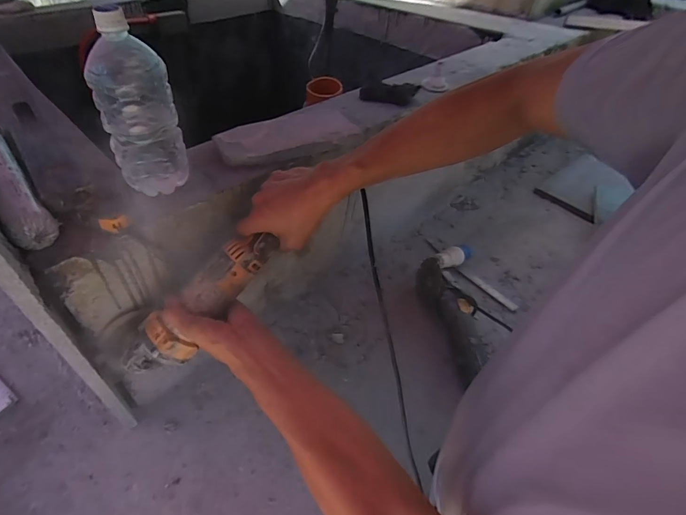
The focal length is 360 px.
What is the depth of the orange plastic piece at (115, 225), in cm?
44.3
